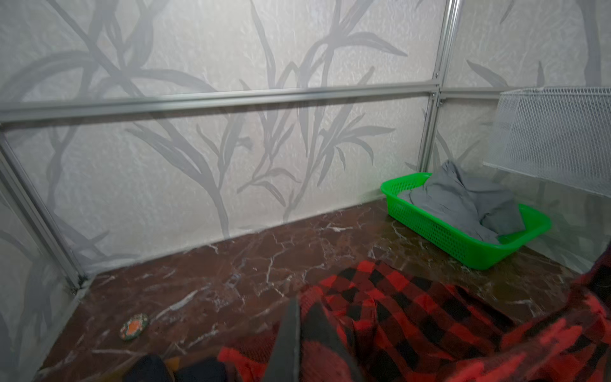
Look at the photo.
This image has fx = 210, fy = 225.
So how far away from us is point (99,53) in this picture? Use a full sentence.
Along the camera's viewing axis, point (99,53) is 45.5 cm out.
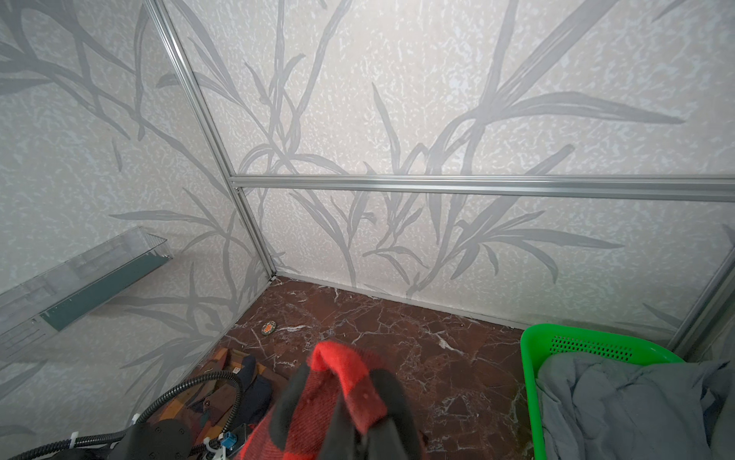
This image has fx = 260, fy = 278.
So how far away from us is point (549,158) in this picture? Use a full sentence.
Along the camera's viewing axis, point (549,158) is 49.8 cm out.
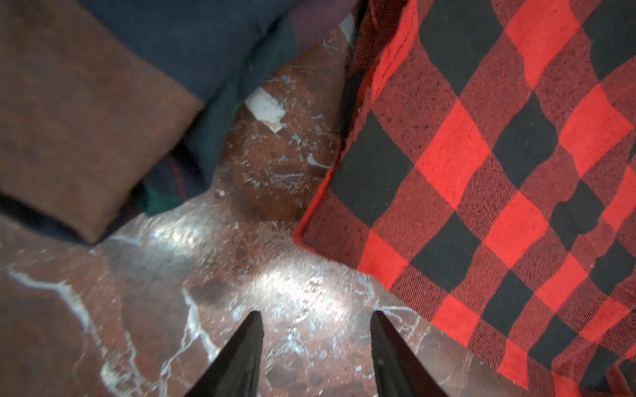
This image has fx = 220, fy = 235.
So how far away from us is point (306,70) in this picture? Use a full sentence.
Along the camera's viewing axis, point (306,70) is 10.0 cm out.
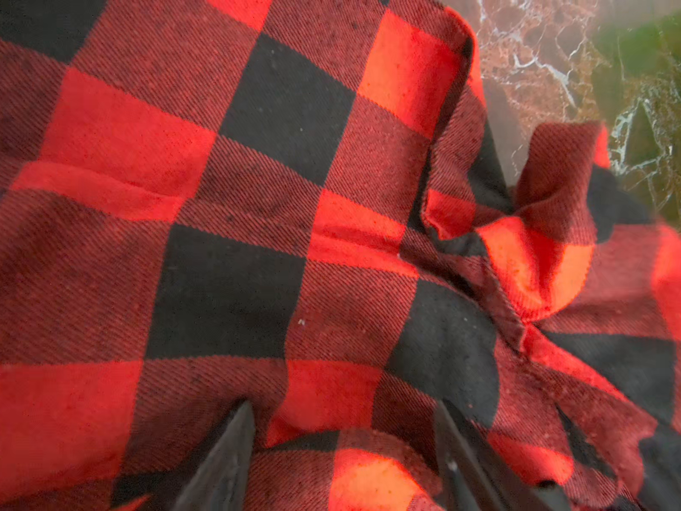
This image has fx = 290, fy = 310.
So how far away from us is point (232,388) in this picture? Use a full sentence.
Along the camera's viewing axis, point (232,388) is 8.5 cm out.
